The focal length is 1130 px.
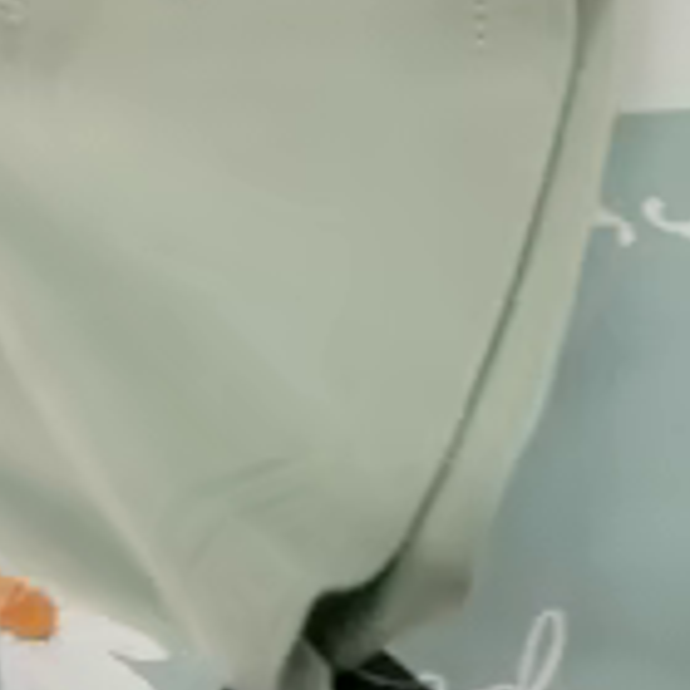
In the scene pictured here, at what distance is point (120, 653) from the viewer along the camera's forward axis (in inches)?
13.52

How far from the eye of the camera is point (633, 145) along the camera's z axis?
0.195 meters

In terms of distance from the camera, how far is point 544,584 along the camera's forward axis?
24.9 cm

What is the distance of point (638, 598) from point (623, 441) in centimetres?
3.9

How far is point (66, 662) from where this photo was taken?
1.185 feet

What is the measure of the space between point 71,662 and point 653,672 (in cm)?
19.7

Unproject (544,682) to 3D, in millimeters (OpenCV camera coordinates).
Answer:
(47, 80, 263)

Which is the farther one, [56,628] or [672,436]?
[56,628]

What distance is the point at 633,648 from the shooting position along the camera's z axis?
0.805ft

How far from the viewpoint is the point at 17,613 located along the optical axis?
1.186 feet

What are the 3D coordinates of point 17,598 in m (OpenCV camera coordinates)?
(-0.106, 0.082, 0.356)

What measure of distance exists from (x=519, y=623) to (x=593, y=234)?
3.88 inches

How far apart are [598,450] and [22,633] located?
0.734ft

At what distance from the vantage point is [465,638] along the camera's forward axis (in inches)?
10.57

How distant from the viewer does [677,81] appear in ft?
0.614

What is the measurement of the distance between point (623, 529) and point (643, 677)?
0.132 feet

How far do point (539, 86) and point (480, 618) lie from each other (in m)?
0.139

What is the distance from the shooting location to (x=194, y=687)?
333mm

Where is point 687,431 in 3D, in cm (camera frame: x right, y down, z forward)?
(6.5, 1.6, 21.5)
